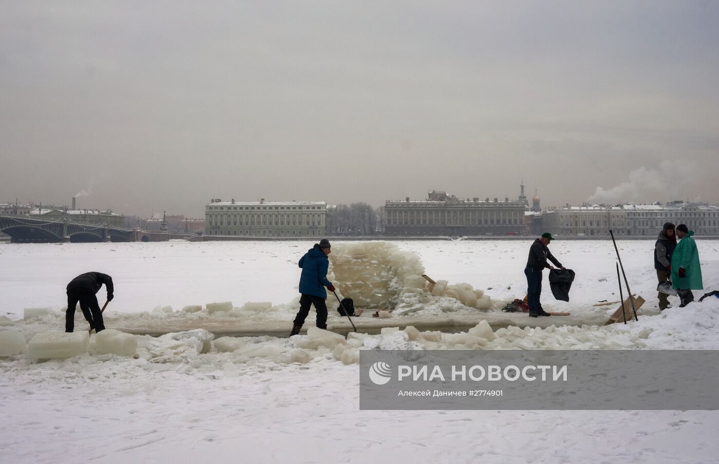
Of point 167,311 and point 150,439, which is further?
point 167,311

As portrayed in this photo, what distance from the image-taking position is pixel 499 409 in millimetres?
5051

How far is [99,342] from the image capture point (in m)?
7.06

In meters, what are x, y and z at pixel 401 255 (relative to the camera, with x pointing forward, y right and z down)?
(12.56, 0.94, 0.51)

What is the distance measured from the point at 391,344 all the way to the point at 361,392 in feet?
4.94

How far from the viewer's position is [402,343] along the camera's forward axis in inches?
278

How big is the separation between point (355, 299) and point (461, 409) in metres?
6.95

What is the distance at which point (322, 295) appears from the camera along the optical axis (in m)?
8.41

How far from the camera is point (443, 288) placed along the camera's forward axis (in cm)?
1156

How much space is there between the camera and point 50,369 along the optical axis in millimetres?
6527

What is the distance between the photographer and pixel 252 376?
6.30 meters

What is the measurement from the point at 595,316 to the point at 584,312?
0.55 meters

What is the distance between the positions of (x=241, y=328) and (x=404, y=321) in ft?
9.04

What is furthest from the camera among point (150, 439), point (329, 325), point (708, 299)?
point (329, 325)

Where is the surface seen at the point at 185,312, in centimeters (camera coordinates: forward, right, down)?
(1086, -333, 155)

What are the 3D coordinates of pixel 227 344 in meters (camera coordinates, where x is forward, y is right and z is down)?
(7.72, -1.80, 1.53)

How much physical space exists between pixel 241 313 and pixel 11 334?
13.7 feet

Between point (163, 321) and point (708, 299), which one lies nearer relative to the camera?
point (708, 299)

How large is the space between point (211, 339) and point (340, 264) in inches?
198

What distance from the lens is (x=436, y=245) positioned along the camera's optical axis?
6022cm

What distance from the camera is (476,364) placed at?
21.3ft

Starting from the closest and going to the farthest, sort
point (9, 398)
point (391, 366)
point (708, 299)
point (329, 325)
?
point (9, 398) → point (391, 366) → point (708, 299) → point (329, 325)
